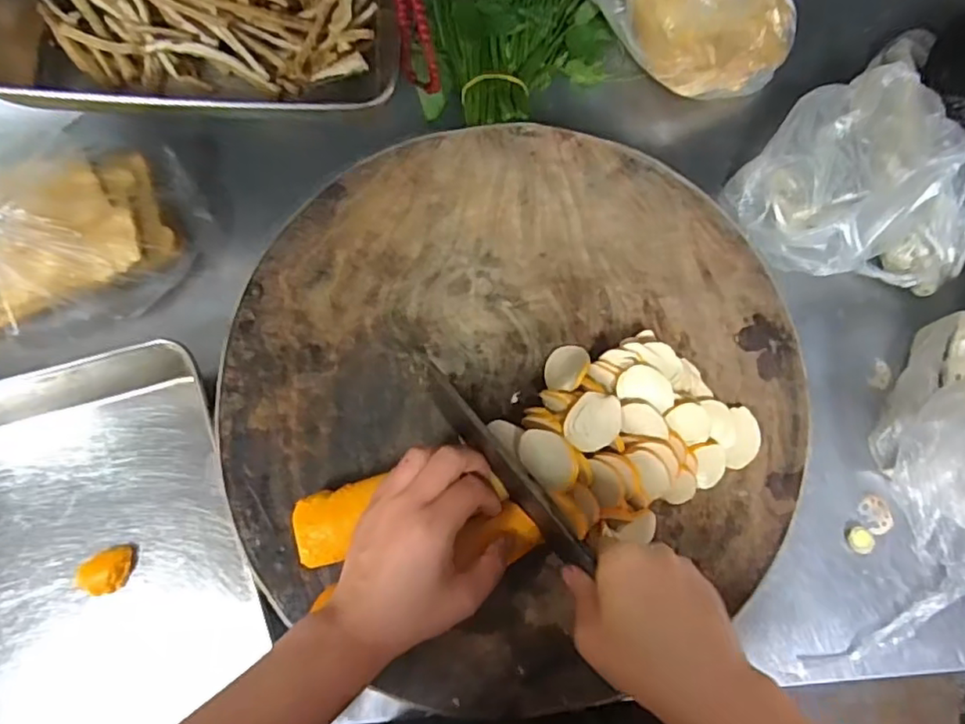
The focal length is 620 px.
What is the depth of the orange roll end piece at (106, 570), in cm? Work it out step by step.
Opposite edges: (75, 585), (138, 551)
True span ≈ 5.9 cm
Span in pixels = √((138 - 75)² + (585 - 551)²) = 72 px
Depth = focal length · true span / span in pixels = 620 · 5.9 / 72 = 50.8 cm
